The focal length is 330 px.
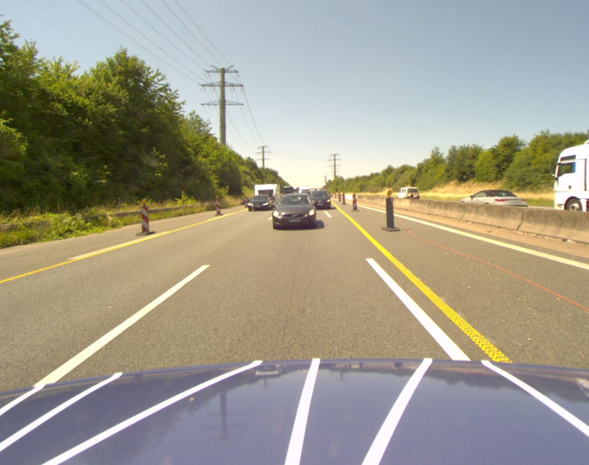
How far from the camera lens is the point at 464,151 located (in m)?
62.2

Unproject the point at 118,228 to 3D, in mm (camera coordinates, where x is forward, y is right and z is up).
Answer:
(17932, -9058, 326)

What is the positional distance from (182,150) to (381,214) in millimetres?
33027

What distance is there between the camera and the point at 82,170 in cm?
2192

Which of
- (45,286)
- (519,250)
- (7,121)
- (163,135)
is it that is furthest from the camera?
(163,135)

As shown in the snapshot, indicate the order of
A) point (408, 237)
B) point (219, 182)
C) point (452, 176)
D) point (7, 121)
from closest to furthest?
point (408, 237) → point (7, 121) → point (219, 182) → point (452, 176)

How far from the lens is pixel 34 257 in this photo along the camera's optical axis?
10541 mm

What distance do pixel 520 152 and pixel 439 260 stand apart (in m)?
51.5

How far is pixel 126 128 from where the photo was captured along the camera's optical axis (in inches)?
1209

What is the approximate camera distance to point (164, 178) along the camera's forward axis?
3091 cm

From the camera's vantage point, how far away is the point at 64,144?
23.4 meters

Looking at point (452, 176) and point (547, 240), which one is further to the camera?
point (452, 176)

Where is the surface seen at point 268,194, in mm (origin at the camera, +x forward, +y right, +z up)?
(34815, -2623, 4144)

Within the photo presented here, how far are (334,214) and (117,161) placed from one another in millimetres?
18959

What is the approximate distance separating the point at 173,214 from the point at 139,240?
41.5ft

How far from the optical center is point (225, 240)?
39.4 ft

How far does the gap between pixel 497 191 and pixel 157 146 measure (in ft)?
147

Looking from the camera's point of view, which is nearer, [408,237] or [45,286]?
[45,286]

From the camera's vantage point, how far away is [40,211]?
17223 mm

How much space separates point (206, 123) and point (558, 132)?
5096 cm

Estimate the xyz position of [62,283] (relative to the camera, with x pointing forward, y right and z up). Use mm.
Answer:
(7206, -4652, -983)

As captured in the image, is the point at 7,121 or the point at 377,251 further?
the point at 7,121

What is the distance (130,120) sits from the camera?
99.0ft
